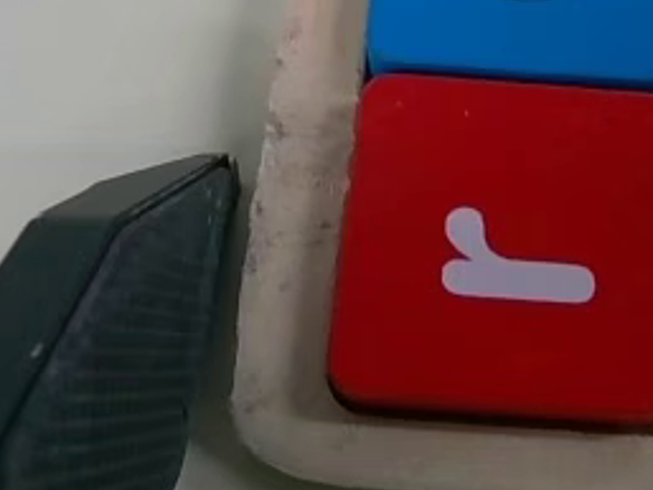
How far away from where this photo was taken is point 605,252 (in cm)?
8.8

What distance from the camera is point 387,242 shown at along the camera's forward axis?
0.091 metres

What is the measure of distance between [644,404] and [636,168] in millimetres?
22

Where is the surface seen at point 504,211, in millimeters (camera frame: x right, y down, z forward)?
(16, -3, 90)

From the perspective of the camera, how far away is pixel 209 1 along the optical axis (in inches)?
4.75

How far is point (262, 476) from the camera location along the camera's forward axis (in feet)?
0.344

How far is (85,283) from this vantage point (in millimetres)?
73

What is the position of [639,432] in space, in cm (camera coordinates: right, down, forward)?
(2.8, 1.7, 8.7)

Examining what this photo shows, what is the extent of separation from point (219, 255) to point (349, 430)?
22mm

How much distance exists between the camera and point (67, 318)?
0.231 ft

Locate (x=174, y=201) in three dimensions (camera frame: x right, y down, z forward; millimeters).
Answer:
(-12, -4, 85)

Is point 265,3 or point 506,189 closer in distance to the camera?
point 506,189

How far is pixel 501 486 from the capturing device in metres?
0.089

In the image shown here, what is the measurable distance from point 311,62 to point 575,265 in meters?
0.034

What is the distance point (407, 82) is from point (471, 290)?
2.2 centimetres

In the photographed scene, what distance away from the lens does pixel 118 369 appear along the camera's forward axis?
7.6 cm

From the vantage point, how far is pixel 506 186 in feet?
0.298

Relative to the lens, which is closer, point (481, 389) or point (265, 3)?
point (481, 389)

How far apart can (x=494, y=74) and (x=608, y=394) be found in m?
0.033

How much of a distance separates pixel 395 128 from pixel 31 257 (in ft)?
0.114
